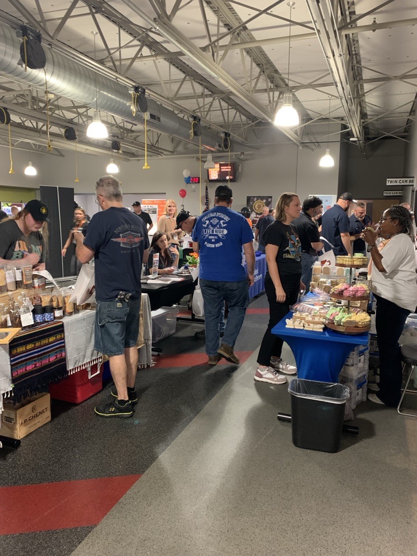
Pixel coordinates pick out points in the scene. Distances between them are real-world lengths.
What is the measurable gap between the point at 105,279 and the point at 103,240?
26 centimetres

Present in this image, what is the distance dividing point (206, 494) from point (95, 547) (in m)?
0.59

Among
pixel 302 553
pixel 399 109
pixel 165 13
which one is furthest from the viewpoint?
pixel 399 109

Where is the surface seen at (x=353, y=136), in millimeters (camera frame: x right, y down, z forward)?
(4343, -4229, 12359)

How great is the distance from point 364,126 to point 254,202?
3.76 m

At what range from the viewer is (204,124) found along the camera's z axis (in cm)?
1074

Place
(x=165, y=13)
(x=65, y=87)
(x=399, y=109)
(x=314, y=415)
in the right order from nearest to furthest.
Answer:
(x=314, y=415)
(x=165, y=13)
(x=65, y=87)
(x=399, y=109)

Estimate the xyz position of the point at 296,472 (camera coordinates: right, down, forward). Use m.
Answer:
(0.49, 1.08, 2.30)

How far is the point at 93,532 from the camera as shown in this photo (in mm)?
1870

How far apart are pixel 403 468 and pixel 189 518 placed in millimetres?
1259

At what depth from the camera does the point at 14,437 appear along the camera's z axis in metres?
2.66

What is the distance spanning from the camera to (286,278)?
3369mm

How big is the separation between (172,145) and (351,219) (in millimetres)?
8395

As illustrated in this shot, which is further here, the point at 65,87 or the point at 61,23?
the point at 65,87

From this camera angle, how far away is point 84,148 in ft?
38.3

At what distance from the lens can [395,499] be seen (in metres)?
2.08

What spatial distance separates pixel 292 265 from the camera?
3.37 meters

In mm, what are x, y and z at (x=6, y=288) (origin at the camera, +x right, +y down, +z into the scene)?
(-1337, 66, 2732)

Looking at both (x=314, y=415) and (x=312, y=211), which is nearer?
(x=314, y=415)

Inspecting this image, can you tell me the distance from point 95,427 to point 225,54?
4707mm

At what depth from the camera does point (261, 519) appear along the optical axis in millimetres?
1946

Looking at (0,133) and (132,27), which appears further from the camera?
(0,133)

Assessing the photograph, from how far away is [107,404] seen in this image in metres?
3.01
